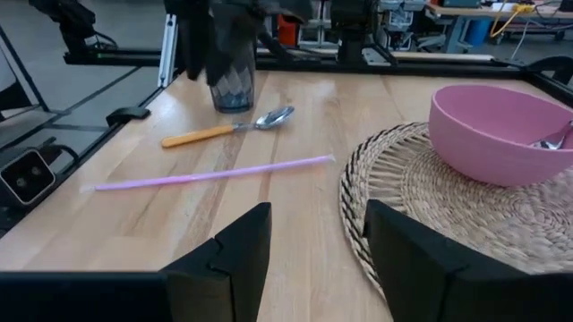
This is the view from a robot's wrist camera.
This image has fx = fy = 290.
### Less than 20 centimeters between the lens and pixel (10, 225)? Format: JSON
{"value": false}

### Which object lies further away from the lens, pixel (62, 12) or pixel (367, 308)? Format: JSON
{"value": "pixel (62, 12)"}

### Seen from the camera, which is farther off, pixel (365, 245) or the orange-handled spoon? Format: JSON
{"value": "orange-handled spoon"}

